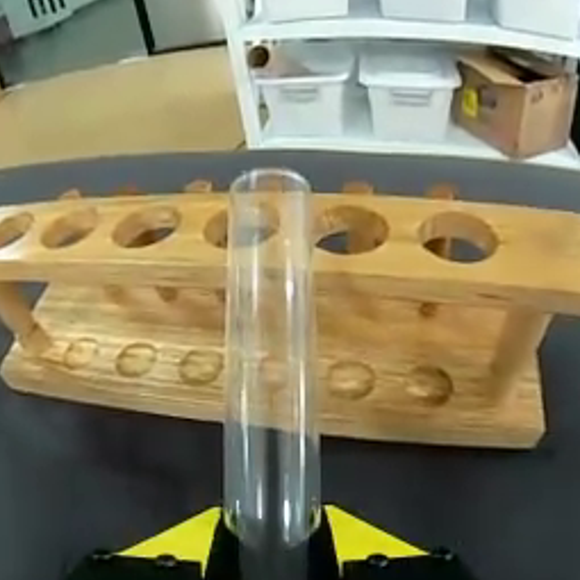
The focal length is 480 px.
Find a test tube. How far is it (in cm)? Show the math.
Pixel: (276, 490)
Endpoints: (228, 529), (315, 529)
Apparent size = 315 - 228 = 87 px
Actual size ≈ 1.8 cm
Depth = focal length × actual size / apparent size = 480 × 1.8 / 87 = 9.9 cm
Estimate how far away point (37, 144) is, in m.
2.22
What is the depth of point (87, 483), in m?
0.18
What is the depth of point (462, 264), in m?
0.11
